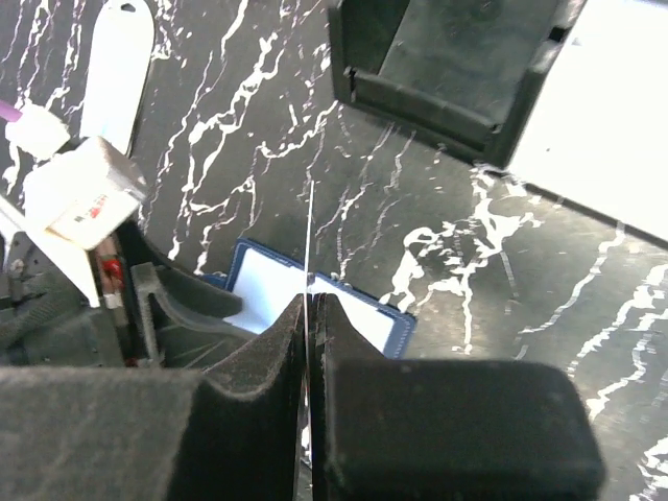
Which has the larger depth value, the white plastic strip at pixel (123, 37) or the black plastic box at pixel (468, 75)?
white plastic strip

